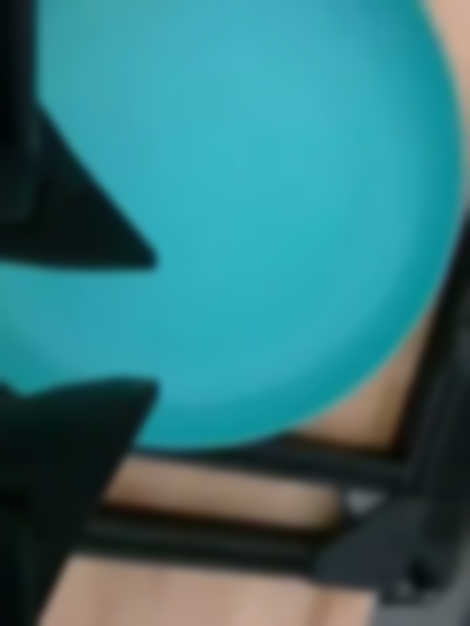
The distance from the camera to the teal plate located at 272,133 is 23.9 centimeters.
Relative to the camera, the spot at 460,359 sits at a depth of 28.0 centimeters.
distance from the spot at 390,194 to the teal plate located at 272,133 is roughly 6.9 centimeters
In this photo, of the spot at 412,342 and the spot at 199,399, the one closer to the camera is the spot at 199,399.
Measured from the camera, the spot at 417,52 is 23.1 centimeters away.
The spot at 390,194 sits 25.6 centimeters from the camera.
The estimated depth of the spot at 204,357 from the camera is 24.9 centimeters.
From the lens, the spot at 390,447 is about 29.8 centimeters away.
